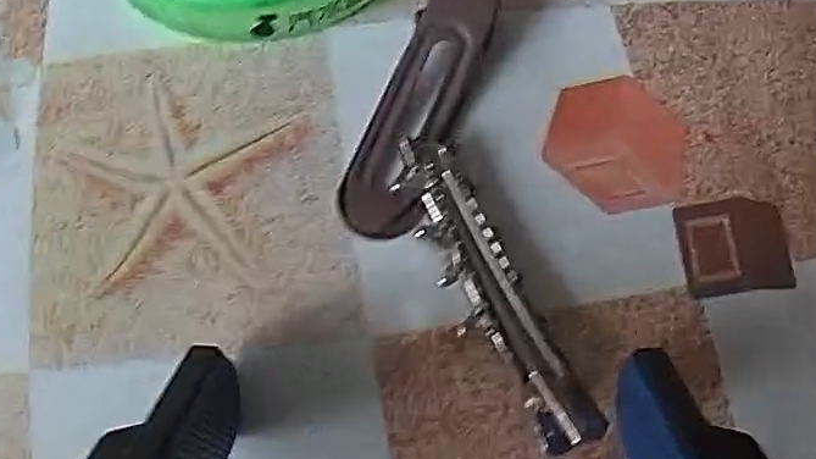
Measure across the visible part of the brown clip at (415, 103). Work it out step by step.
Real size: about 1.5 cm
Edges: (384, 91), (457, 120)
Size in pixels = sqrt((457 - 384)^2 + (120 - 91)^2) = 79 px
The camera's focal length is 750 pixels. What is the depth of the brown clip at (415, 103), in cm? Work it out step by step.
Depth = focal length * real size / size in pixels = 750 * 1.5 / 79 = 14.2 cm
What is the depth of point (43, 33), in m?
0.15
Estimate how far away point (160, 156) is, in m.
0.14
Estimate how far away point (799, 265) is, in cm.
14.2
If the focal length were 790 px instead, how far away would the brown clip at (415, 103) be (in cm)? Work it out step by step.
Depth = focal length * real size / size in pixels = 790 * 1.5 / 79 = 15.0 cm
